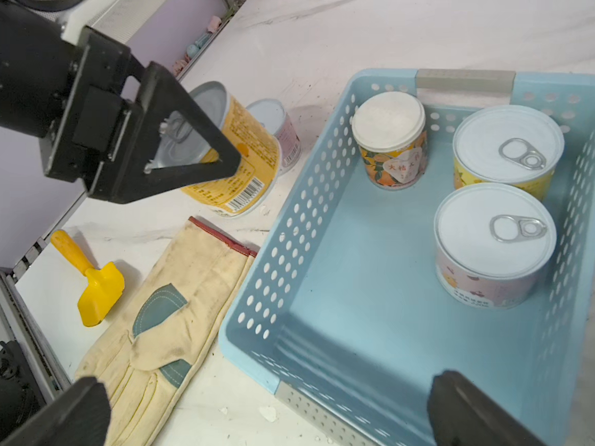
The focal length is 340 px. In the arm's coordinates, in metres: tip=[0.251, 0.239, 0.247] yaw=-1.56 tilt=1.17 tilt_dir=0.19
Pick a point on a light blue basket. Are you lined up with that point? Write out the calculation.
Light blue basket: pixel (354, 301)
Spot straight below the gripper: (366, 444)
Gap right in the image ~ -0.006 m
Gap up in the image ~ 0.112 m
Image right, in the arm's axes = (cos(yaw), sin(yaw)) = (cos(-1.56), sin(-1.56)) = (0.011, -1.000)
Image up, in the arm's axes = (-sin(yaw), cos(yaw)) = (1.000, 0.011)
Move = gap right * image right + gap up * image up = -0.006 * (0.011, -1.000) + 0.112 * (1.000, 0.011) = (0.112, 0.007) m
Goal = tip + move = (0.251, 0.239) + (0.112, 0.007) = (0.363, 0.246) m
Length of the move = sqrt(0.112**2 + 0.007**2) = 0.112 m
Lined up (within 0.02 m)? 0.112 >= 0.02, so no
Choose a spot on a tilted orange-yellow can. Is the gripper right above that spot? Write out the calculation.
Tilted orange-yellow can: pixel (246, 166)
Spot straight below the gripper: (366, 444)
Gap right in the image ~ -0.042 m
Gap up in the image ~ 0.148 m
Image right, in the arm's axes = (cos(yaw), sin(yaw)) = (cos(-1.56), sin(-1.56)) = (0.011, -1.000)
Image up, in the arm's axes = (-sin(yaw), cos(yaw)) = (1.000, 0.011)
Move = gap right * image right + gap up * image up = -0.042 * (0.011, -1.000) + 0.148 * (1.000, 0.011) = (0.148, 0.044) m
Goal = tip + move = (0.251, 0.239) + (0.148, 0.044) = (0.399, 0.283) m
Length of the move = sqrt(0.148**2 + 0.044**2) = 0.154 m
Lined up (within 0.02 m)? 0.154 >= 0.02, so no
